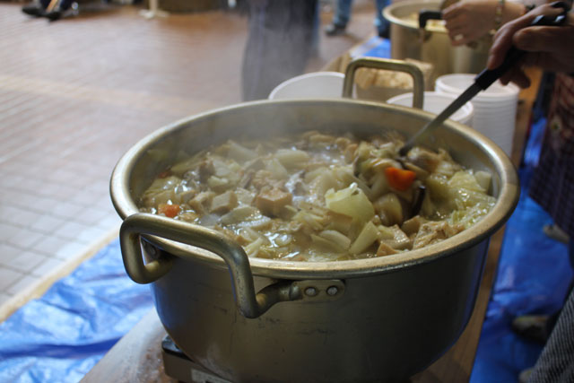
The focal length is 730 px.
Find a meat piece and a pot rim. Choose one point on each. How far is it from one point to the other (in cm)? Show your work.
Meat piece: pixel (434, 233), depth ≈ 79.1 cm
Pot rim: pixel (329, 267), depth ≈ 63.7 cm
Difference in the image plane ≈ 12.5 cm
Depth difference = 79.1 − 63.7 = 15.4 cm
Total distance = √(difference in the image plane² + depth difference²) = √(12.5² + 15.4²) = 19.8 cm
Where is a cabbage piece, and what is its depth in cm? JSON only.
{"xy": [351, 203], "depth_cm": 81.5}
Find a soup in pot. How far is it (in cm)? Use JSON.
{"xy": [322, 196], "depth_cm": 89.7}
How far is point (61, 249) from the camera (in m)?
1.573
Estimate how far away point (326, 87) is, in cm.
124.1
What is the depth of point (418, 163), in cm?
93.2
